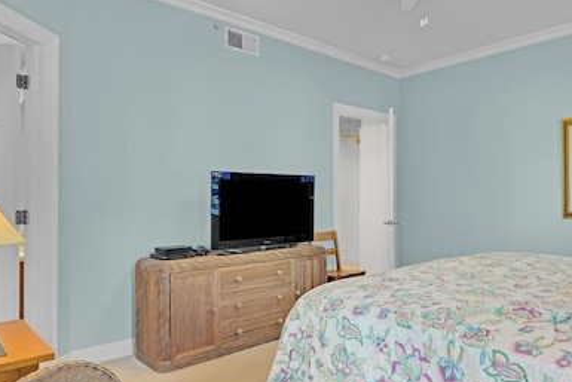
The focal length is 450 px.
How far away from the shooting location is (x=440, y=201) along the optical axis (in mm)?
4734

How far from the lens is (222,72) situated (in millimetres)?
3949

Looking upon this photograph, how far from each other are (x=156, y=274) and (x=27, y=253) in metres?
0.76

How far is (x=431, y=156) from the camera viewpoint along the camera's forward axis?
4.86 metres

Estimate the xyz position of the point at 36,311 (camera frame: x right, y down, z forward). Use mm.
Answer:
(-1520, 755, 3090)

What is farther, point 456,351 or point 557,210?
point 557,210

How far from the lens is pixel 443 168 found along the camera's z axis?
4715 mm

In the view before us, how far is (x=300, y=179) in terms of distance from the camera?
13.3ft

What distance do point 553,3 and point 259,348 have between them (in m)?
3.56

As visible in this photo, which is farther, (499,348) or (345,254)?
(345,254)

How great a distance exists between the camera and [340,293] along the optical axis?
185 centimetres

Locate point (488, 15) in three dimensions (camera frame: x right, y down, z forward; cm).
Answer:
(170, -147, 353)

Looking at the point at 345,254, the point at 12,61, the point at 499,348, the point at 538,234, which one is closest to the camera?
the point at 499,348

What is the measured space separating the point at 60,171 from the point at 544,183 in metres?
3.85

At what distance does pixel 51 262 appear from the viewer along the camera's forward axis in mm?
3102

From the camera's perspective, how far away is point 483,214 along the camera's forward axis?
428 centimetres

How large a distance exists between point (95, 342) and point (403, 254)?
3.25 meters

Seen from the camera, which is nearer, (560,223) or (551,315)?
(551,315)

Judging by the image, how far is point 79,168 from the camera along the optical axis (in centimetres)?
328

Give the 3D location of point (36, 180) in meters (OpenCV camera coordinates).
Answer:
(-1.51, -0.06, 3.08)

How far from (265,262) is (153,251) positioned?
32.5 inches

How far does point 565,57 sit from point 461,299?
319 cm

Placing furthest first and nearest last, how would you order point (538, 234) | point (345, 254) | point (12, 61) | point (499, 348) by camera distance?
point (345, 254) > point (538, 234) > point (12, 61) > point (499, 348)
